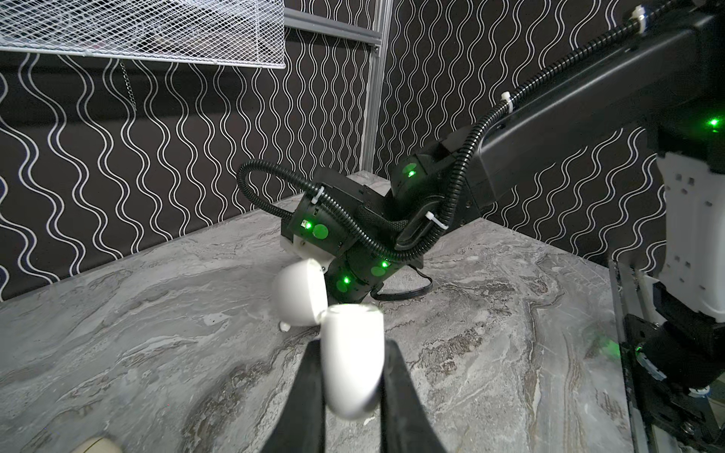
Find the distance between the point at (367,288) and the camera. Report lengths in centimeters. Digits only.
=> 28.5
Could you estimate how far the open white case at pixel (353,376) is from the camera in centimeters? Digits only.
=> 7.1
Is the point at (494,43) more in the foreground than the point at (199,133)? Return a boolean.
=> False
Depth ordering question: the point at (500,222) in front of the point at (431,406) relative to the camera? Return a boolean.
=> False
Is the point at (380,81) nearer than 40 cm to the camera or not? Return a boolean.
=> False
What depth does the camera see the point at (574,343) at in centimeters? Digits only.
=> 39.6
